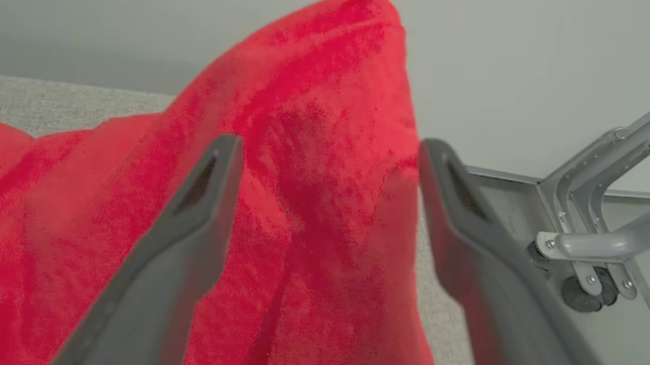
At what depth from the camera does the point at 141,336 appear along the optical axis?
0.069 m

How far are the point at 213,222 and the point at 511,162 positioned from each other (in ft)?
2.652

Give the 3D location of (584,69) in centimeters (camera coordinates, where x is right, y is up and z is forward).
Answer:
(36.4, 15.8, 65.8)

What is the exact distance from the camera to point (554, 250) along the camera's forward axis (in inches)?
28.42

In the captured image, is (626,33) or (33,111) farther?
(626,33)

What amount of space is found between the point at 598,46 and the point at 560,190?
0.263m

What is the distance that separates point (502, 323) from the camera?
2.82 inches

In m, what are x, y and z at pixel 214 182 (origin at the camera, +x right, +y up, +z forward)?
(-0.021, 0.000, 0.094)

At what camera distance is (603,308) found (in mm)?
741

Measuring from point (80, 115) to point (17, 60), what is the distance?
353 mm

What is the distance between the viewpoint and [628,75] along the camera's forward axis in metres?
0.683

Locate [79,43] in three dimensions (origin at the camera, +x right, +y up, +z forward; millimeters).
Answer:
(-266, 151, 514)

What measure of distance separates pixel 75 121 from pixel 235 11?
11.74 inches

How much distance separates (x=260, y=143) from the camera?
0.427ft

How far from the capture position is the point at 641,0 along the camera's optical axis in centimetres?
55.6

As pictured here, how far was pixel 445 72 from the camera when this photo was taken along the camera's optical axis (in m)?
0.628

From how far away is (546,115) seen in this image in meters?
0.731

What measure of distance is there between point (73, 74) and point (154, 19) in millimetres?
129

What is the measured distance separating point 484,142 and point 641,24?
27.0cm
